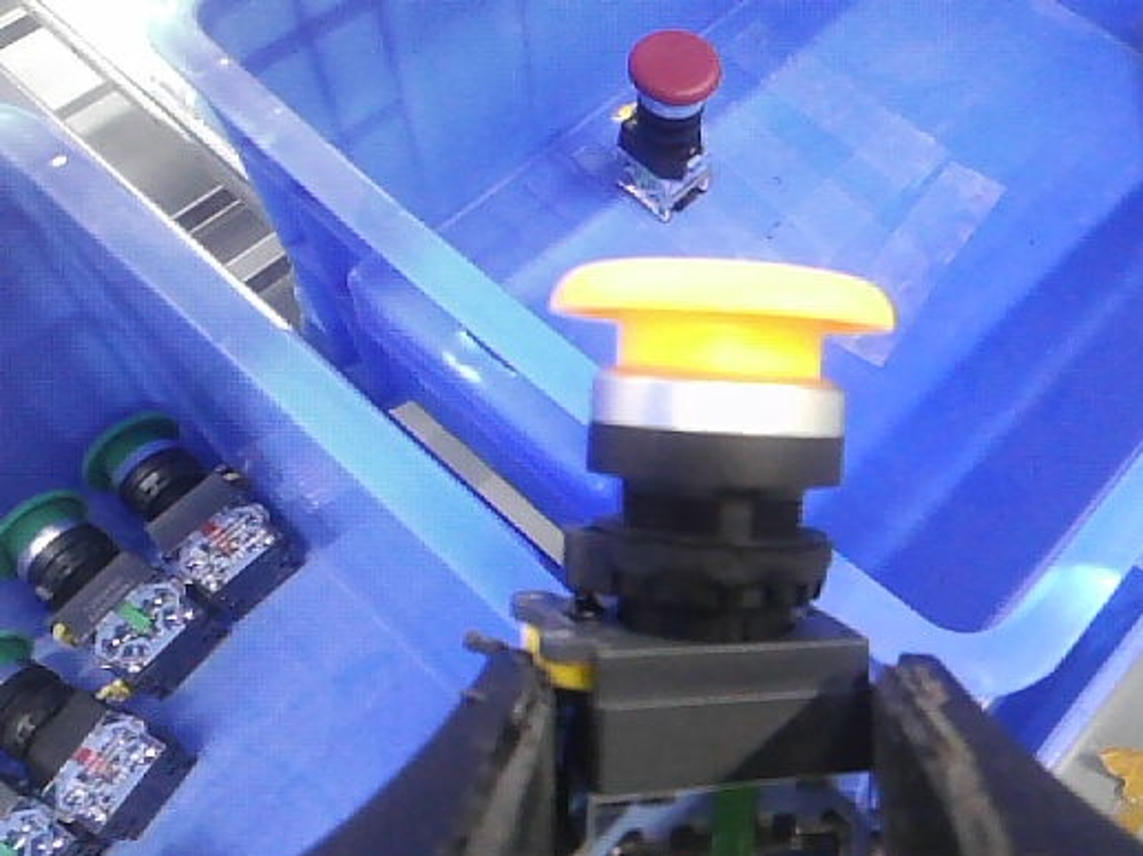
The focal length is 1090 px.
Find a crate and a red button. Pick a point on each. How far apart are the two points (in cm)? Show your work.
Crate: pixel (1108, 286), depth ≈ 51.0 cm
Red button: pixel (675, 67), depth ≈ 44.9 cm
Offset in the image plane ≈ 21.5 cm
Depth offset = 51.0 - 44.9 = 6.1 cm
Distance = sqrt(offset in the image plane^2 + depth offset^2) = sqrt(21.5^2 + 6.1^2) = 22.3 cm
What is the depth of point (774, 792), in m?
0.081
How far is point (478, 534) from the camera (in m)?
0.260
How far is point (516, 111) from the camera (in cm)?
48.8
